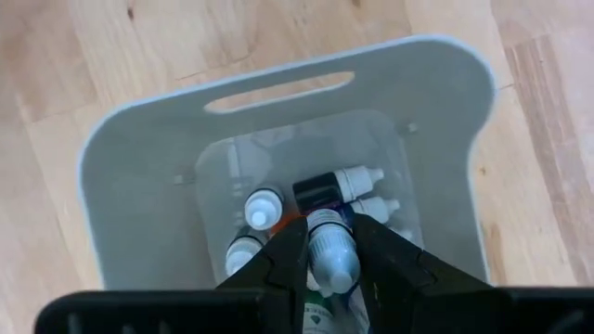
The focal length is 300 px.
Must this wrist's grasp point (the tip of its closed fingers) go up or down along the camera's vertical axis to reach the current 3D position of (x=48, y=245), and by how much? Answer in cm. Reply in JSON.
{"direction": "down", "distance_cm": 2.3}

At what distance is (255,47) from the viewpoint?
157 mm

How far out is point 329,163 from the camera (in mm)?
158

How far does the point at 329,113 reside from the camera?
154mm

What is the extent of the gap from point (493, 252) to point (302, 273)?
0.14 m

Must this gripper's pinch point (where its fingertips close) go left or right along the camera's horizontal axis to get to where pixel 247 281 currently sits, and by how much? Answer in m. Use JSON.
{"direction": "left", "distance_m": 0.021}

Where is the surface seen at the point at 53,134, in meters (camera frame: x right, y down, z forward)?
(-0.134, -0.019, 0.162)

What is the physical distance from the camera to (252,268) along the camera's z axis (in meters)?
0.07

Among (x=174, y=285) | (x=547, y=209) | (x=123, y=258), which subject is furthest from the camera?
(x=547, y=209)

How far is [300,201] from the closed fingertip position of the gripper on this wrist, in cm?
3.7

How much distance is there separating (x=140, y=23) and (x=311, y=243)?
0.490 ft

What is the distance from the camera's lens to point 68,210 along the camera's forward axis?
0.16 meters

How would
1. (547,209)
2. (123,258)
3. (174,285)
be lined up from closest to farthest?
1. (123,258)
2. (174,285)
3. (547,209)

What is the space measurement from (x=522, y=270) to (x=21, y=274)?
27.5 centimetres

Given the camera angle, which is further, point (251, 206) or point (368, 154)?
point (368, 154)

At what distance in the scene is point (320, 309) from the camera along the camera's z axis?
12.5 cm

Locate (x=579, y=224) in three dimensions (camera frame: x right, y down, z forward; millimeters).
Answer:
(148, 29, 157)

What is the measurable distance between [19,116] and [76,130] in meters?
0.03

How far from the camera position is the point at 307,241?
0.09 m

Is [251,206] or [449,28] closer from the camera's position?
[251,206]

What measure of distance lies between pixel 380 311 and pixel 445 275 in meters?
0.02

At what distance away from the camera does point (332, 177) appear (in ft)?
0.48

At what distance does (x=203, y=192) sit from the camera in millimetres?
160

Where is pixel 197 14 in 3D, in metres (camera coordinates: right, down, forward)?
(-0.054, -0.082, 0.157)

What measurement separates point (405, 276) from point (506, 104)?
0.453 ft

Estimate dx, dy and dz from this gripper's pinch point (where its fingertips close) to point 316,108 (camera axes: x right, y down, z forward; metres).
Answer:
(-0.002, -0.050, 0.038)
